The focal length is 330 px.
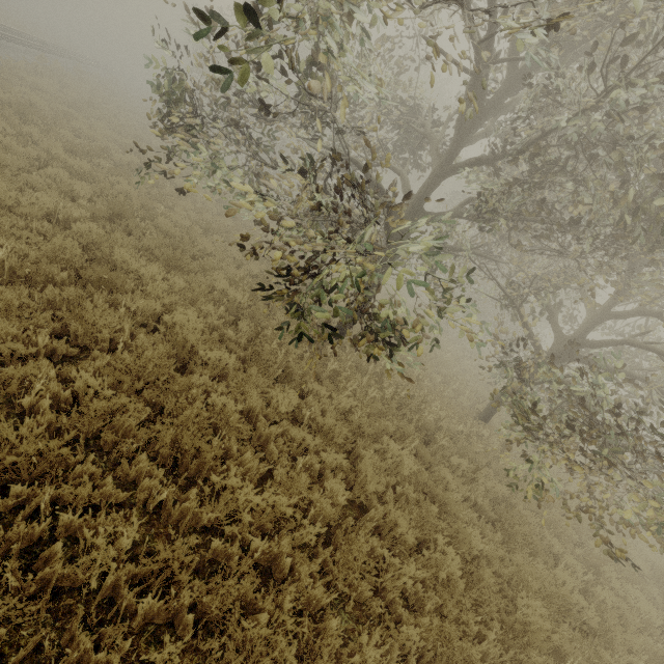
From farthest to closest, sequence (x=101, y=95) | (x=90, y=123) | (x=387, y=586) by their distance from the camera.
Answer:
(x=101, y=95) → (x=90, y=123) → (x=387, y=586)

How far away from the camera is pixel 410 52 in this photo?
30.6 meters

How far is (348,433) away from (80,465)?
153 inches

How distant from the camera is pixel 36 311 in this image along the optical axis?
193 inches

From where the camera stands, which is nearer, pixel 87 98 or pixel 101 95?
pixel 87 98

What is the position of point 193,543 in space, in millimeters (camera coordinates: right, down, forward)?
(-1464, 2232, 3510)

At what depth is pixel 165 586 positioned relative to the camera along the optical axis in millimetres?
3117

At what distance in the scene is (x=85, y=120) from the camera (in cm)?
1441

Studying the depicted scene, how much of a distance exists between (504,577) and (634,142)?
698cm

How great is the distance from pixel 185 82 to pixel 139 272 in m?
4.07

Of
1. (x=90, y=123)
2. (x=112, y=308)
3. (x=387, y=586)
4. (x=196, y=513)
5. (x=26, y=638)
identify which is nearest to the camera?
(x=26, y=638)

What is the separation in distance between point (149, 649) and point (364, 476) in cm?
341

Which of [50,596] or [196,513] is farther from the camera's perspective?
[196,513]

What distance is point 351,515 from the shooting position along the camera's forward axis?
5.14 meters

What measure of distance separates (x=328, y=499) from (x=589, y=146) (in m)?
7.24

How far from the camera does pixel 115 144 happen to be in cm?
1418

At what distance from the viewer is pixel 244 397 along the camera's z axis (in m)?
5.55

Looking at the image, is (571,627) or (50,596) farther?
(571,627)

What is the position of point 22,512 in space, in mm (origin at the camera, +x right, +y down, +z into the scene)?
(-2516, 1462, 2697)

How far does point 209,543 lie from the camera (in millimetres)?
3646

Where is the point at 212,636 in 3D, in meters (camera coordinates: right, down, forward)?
(-1.09, 2.76, 3.01)

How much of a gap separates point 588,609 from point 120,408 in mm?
9140

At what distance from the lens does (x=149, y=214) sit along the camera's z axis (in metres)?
9.94
